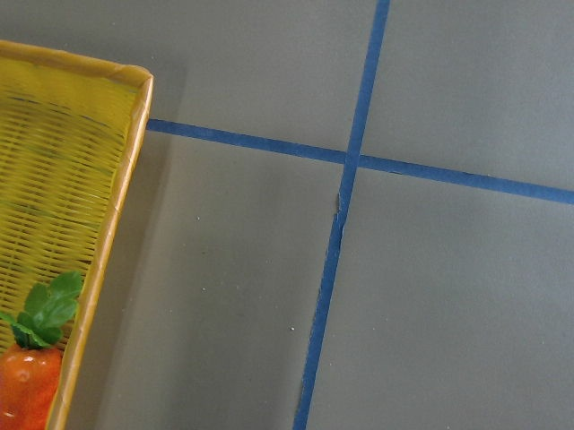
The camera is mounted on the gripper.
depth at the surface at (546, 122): 32 centimetres
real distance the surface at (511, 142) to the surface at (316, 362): 23 centimetres
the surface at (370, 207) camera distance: 33 centimetres
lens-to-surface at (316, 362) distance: 32 centimetres
